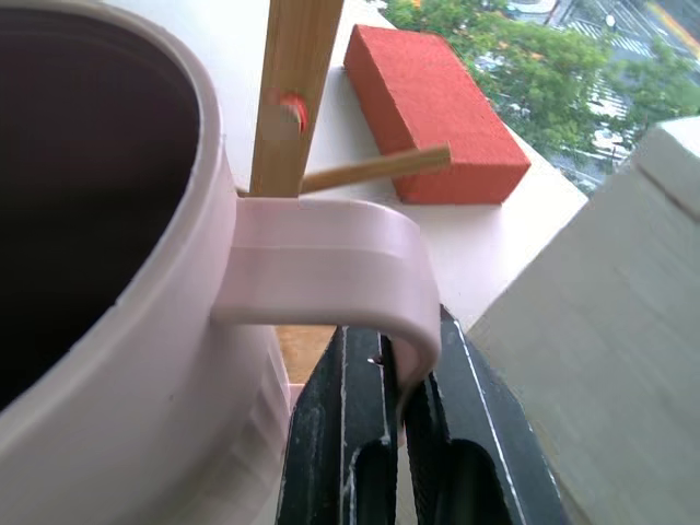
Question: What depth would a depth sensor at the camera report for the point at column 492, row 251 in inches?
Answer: The point at column 492, row 251 sits about 13.8 inches away.

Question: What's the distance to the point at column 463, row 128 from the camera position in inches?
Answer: 14.3 inches from the camera.

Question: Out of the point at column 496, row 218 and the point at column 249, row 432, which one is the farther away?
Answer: Looks like the point at column 496, row 218.

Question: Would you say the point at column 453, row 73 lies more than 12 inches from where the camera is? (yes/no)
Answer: Yes.

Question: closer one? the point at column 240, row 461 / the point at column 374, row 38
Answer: Should be the point at column 240, row 461.

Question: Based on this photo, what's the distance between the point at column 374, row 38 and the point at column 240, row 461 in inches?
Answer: They're about 16.9 inches apart.

